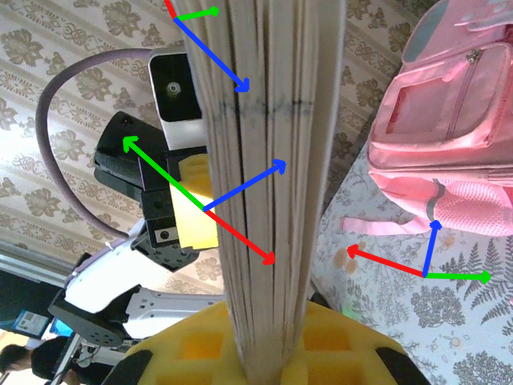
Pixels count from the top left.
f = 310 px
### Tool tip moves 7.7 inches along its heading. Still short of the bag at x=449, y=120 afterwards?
Yes

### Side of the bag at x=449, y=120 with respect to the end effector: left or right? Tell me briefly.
The answer is right.

